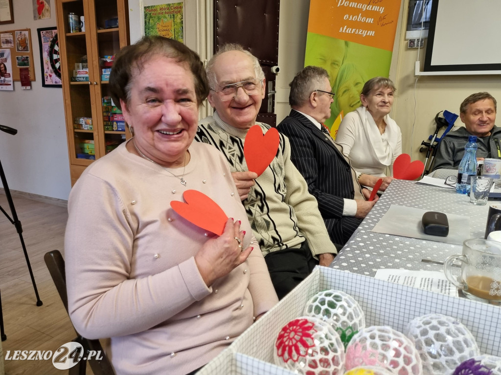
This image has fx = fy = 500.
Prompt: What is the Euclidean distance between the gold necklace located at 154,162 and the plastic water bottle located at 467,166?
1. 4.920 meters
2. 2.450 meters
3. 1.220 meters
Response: 3

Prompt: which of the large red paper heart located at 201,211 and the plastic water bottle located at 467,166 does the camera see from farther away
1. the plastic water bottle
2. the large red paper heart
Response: 1

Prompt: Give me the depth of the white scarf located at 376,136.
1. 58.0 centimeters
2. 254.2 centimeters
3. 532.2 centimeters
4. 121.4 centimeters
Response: 2

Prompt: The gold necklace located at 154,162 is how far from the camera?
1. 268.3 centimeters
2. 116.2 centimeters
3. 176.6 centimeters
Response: 2

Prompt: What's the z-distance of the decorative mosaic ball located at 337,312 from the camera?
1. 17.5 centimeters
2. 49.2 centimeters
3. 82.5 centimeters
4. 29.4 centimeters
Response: 3

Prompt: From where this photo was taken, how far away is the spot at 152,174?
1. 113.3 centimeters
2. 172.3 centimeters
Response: 1

